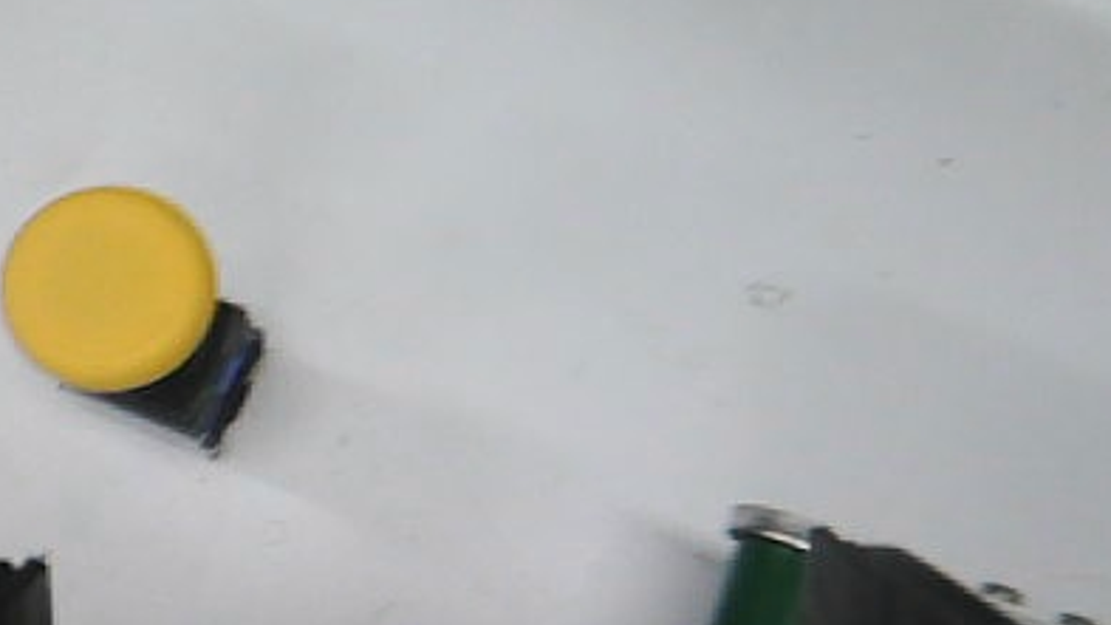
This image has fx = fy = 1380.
the yellow-capped button breadth (cm): 3.8
depth of the yellow-capped button (cm): 25.0
